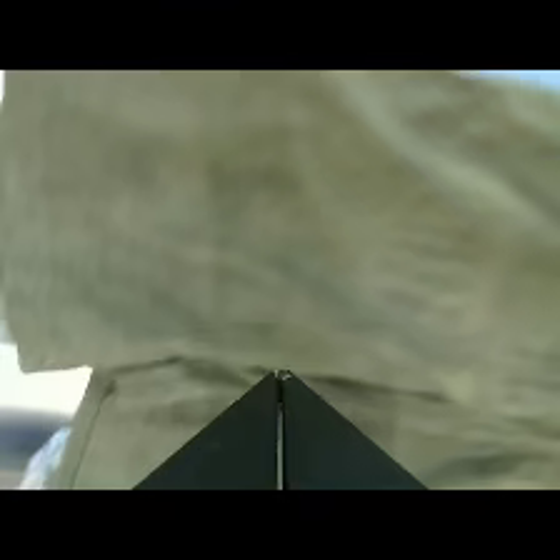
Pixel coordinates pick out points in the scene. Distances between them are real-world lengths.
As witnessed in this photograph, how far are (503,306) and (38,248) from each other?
29.0 centimetres

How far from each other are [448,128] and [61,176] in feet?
0.746

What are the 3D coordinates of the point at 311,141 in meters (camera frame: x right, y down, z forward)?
(0.029, -0.086, 0.348)

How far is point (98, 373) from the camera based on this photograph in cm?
36.3

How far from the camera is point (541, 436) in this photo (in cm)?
41.5

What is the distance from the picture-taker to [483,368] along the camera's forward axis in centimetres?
39.8

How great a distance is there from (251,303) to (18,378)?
148 millimetres

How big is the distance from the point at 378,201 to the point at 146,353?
0.168 m

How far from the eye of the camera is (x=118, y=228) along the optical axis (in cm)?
34.5

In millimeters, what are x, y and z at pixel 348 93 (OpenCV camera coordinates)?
(50, -113, 345)

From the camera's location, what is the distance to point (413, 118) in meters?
0.354

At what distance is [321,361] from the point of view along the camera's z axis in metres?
0.379

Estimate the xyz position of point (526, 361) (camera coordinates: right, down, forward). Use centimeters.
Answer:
(17.7, 4.8, 40.1)

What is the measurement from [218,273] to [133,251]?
51 millimetres

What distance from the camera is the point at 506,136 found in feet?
1.192

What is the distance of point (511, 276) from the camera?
38.5cm

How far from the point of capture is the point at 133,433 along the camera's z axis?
37.4 centimetres

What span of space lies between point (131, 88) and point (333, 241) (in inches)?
5.71
